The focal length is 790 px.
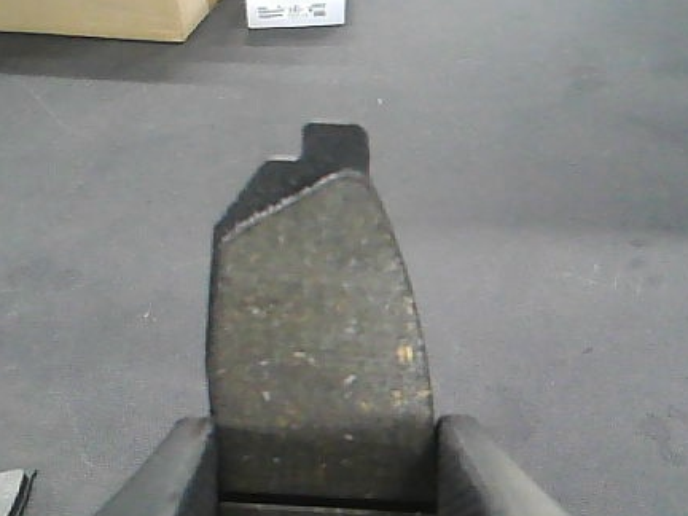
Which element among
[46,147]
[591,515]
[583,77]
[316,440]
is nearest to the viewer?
[316,440]

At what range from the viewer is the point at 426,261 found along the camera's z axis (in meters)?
0.72

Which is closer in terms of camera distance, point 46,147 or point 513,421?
point 513,421

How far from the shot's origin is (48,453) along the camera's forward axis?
0.58m

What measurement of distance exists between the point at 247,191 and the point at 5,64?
1.08m

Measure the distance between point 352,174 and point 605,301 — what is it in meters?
0.58

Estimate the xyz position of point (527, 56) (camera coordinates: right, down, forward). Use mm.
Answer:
(235, -258, 1027)

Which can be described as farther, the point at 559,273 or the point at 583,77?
the point at 583,77

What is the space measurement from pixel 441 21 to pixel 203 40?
1.100 ft

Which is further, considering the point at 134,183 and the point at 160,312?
the point at 134,183

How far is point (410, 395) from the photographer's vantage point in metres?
0.12

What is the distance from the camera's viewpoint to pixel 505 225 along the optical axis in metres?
0.76

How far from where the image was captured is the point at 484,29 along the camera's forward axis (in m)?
1.09

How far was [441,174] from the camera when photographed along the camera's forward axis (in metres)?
0.83

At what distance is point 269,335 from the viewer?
12.2cm

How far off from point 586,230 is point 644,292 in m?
0.09

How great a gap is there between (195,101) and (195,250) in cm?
29.7

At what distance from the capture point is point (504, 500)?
0.310 feet

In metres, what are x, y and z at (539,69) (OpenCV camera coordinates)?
(0.243, -0.235, 0.999)

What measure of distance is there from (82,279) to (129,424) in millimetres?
189

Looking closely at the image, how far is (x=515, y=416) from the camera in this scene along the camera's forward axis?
583 mm

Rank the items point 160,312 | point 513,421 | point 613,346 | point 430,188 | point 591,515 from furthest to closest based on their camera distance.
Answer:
1. point 430,188
2. point 160,312
3. point 613,346
4. point 513,421
5. point 591,515

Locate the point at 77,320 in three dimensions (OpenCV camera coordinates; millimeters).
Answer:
(-233, 55, 685)
